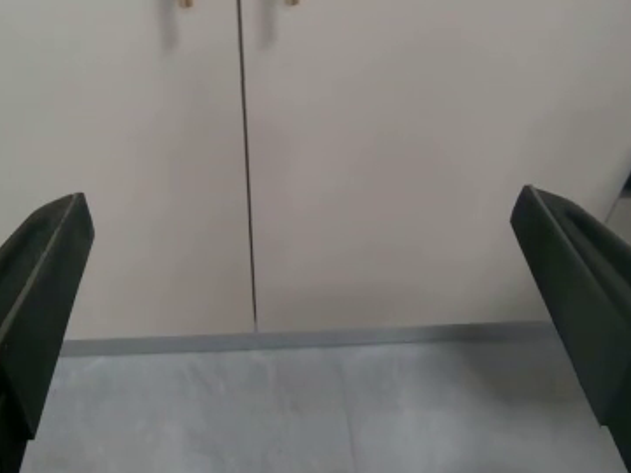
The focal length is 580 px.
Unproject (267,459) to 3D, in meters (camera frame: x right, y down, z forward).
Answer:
(-0.065, 0.290, 0.737)

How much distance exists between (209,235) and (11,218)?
20.6 centimetres

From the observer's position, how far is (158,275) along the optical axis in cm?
64.8

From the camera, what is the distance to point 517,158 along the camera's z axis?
59.3cm

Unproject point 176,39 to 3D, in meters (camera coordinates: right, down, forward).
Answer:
(-0.114, -0.160, 0.453)

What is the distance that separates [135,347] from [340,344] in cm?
30.1

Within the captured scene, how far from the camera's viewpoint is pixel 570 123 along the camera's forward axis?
1.874 ft

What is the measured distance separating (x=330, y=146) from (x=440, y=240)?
19.3 centimetres

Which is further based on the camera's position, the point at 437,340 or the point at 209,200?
the point at 437,340

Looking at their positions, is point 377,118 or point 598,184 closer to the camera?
point 377,118

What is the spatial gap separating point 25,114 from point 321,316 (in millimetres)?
422

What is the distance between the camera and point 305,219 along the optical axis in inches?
24.24

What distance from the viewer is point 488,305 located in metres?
0.761

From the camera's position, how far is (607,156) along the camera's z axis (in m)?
0.607

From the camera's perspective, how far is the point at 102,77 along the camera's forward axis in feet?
1.532

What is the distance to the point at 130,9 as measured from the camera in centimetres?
43.0
